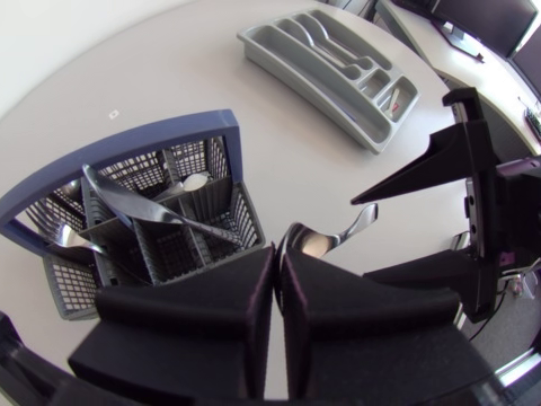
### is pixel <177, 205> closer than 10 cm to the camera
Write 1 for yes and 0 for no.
0

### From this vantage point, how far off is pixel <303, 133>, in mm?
about 425 mm

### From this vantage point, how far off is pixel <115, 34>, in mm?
about 448 mm

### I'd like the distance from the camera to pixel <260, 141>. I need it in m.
about 0.403 m

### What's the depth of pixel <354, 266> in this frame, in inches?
about 14.0 in

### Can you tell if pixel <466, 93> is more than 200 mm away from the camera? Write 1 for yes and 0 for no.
0

